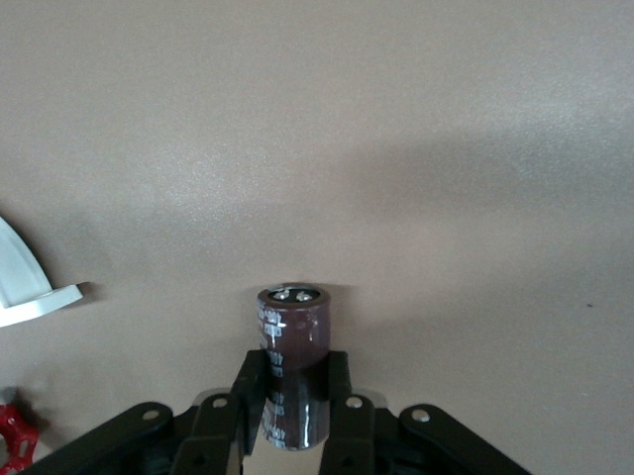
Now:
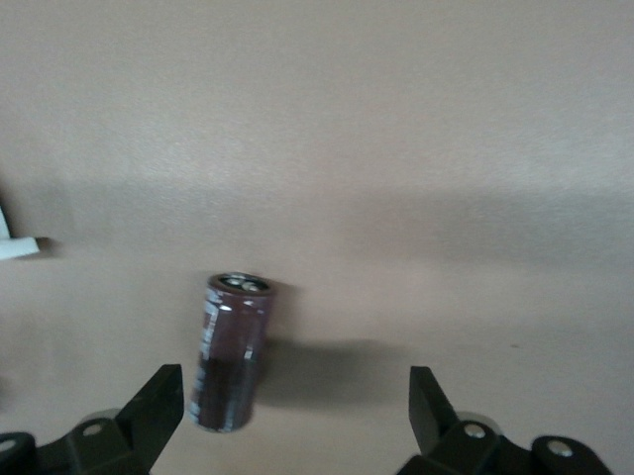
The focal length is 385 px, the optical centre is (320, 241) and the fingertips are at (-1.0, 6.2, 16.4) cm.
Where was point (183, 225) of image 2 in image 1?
[221, 243]
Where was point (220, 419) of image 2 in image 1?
[298, 437]
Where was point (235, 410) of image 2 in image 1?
[309, 424]
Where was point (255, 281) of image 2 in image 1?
[305, 289]
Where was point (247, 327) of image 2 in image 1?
[307, 340]
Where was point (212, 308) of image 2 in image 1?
[270, 328]
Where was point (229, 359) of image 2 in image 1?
[298, 375]
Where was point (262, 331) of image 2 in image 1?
[324, 341]
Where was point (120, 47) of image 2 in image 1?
[124, 75]
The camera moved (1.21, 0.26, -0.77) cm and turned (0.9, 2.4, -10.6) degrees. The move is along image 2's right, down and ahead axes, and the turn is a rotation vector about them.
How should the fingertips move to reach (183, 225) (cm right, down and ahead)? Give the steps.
In image 1: (221, 243)
Lens distortion: small
Without the rotation = (221, 243) rotated by (-0.9, -2.4, 10.6) degrees = (205, 229)
Shift in x = 205 - 183 = 22 px
Pixels from centre = 205 - 320 = -115 px
Depth = (focal length * move right - pixels from centre * move ahead) / shift = (385 * 1.21 - (-115) * (-0.77)) / 22 = (465.85 - 88.55) / 22 = 377.3 / 22 = 17.2 cm
Right of the camera = (x - centre x) * depth / focal length = (183 - 320) * 17.2 / 385 = -6.1 cm
Down from the camera = (y - centre y) * depth / focal length = (225 - 241) * 17.2 / 385 = -0.7 cm
Offset = (right, down, depth) - fingertips = (-6.1, -0.7, 17.2) - (-1.0, 6.2, 16.4) = (-5.1, -6.9, 0.8) cm
Is that point where the fingertips would close? no
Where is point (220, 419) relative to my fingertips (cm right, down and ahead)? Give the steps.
In image 1: (298, 437)
Lens distortion: small
Without the rotation = (298, 437) rotated by (-0.9, -2.4, 10.6) degrees = (245, 437)
Shift in x = 245 - 220 = 25 px
Pixels from centre = 245 - 320 = -75 px
Depth = (focal length * move right - pixels from centre * move ahead) / shift = (385 * 1.21 - (-75) * (-0.77)) / 25 = (465.85 - 57.75) / 25 = 408.1 / 25 = 16.3 cm
Right of the camera = (x - centre x) * depth / focal length = (220 - 320) * 16.3 / 385 = -4.2 cm
Down from the camera = (y - centre y) * depth / focal length = (419 - 241) * 16.3 / 385 = 7.5 cm
Offset = (right, down, depth) - fingertips = (-4.2, 7.5, 16.3) - (-1.0, 6.2, 16.4) = (-3.2, 1.3, -0.1) cm
Is that point where the fingertips would close? maybe
